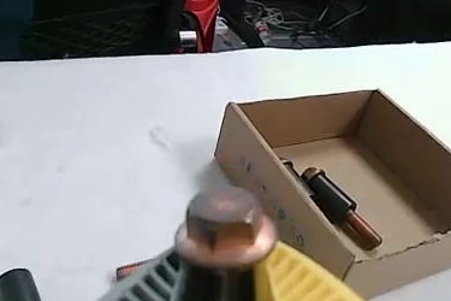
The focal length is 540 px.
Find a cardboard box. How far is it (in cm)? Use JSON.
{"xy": [435, 213], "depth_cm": 41.8}
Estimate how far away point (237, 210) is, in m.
0.108
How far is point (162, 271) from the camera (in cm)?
11.2
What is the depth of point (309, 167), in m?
0.400
